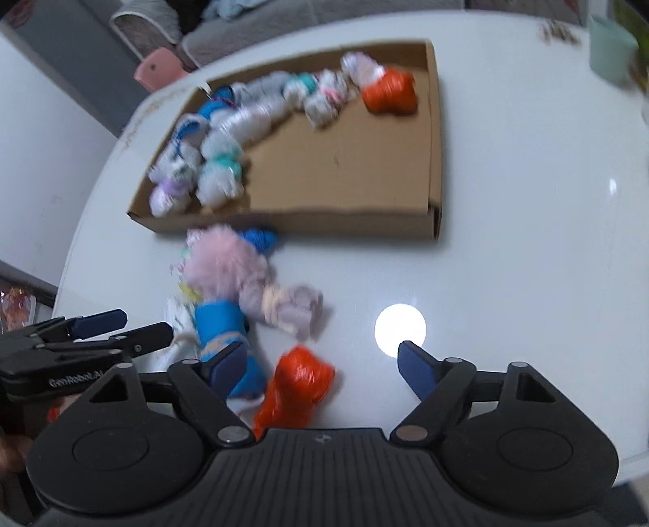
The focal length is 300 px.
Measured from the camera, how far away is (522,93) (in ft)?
0.66

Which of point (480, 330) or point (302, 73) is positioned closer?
point (480, 330)

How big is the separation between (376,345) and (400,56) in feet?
0.90

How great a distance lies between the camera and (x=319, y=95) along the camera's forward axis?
0.25 meters

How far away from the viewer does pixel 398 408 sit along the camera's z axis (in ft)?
0.57

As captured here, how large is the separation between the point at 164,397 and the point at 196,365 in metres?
0.02

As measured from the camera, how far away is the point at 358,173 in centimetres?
23.3

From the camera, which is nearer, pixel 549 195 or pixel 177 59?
pixel 549 195

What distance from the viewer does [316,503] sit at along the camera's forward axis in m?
0.04

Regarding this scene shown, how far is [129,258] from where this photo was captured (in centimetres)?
33.5

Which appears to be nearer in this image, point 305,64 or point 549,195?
point 549,195

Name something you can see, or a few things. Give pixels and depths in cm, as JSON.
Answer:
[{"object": "blue sock roll", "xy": [219, 320], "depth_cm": 20.4}, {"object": "cardboard tray", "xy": [353, 219], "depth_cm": 19.9}]

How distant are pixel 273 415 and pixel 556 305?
192 mm

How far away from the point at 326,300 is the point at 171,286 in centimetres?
17.1

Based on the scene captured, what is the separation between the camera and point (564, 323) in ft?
0.47

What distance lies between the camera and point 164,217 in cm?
27.1

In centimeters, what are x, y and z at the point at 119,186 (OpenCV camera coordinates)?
(-37.0, -17.3, 42.4)

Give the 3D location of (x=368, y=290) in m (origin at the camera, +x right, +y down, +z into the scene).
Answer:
(0.029, 0.005, 0.207)
